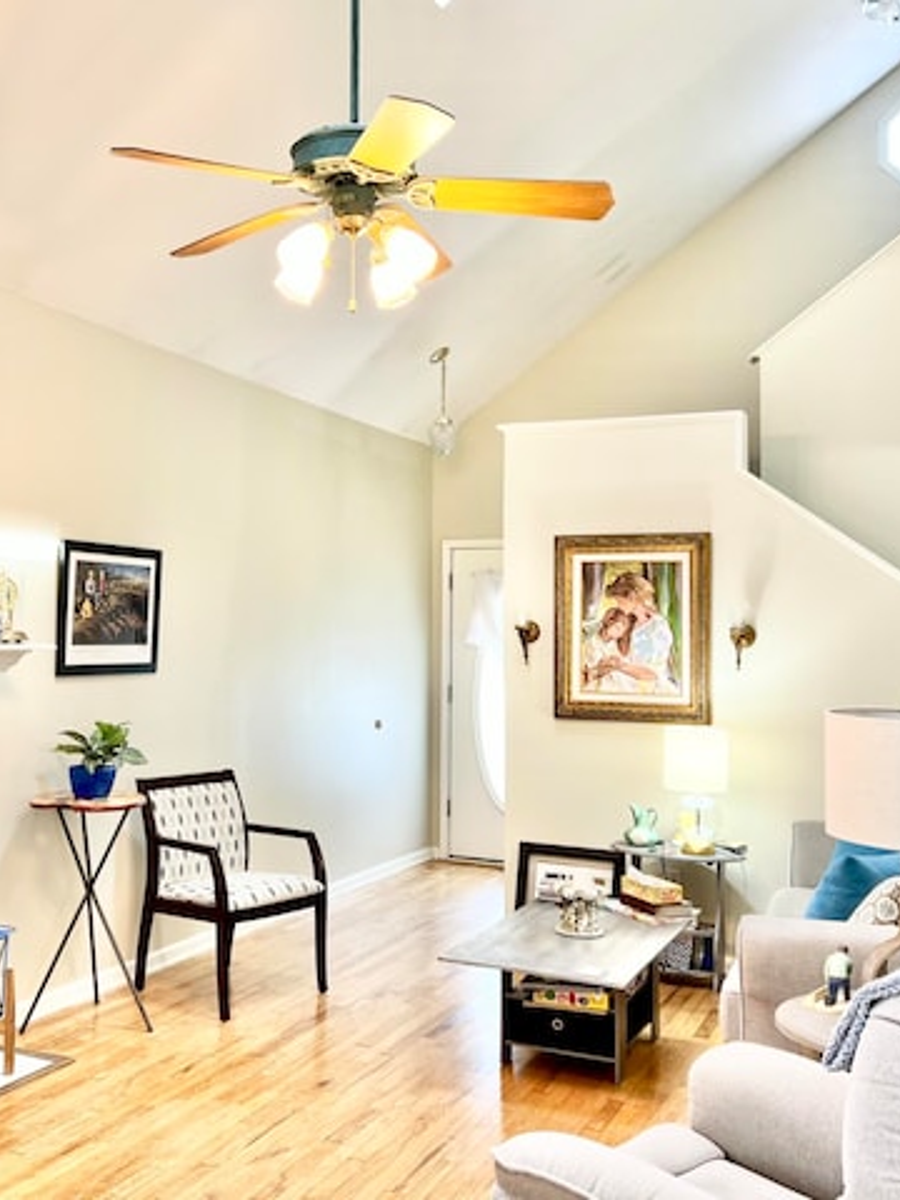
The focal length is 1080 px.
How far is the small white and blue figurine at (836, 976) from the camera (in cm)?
274.4
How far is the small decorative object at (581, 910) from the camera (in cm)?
398.2
